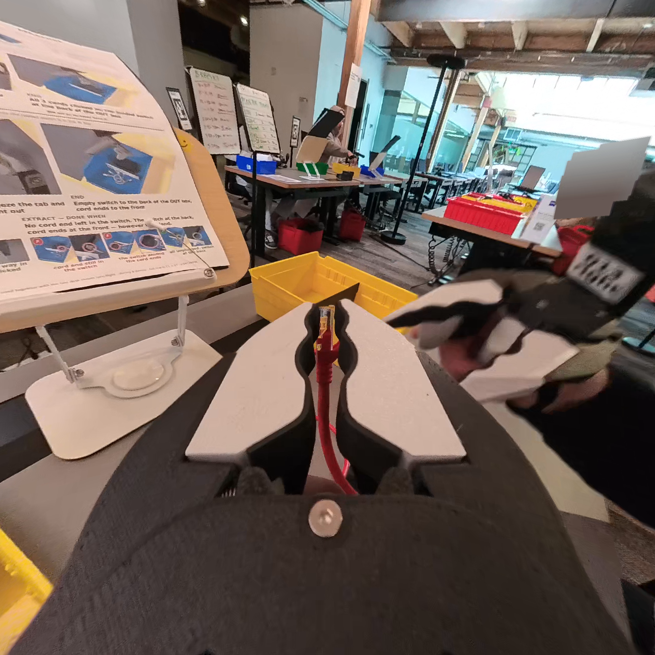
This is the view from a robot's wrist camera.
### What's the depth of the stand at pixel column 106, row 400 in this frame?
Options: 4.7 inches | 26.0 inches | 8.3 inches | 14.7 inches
14.7 inches

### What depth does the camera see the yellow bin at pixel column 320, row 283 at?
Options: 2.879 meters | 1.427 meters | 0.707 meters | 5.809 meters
0.707 meters

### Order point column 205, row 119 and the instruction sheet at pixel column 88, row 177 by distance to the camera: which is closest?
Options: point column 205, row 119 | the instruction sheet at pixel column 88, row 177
the instruction sheet at pixel column 88, row 177

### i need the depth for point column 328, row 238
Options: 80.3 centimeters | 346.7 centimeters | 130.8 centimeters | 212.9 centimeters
346.7 centimeters

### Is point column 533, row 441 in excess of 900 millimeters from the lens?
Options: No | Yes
No

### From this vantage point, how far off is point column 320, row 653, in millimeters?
36 millimeters

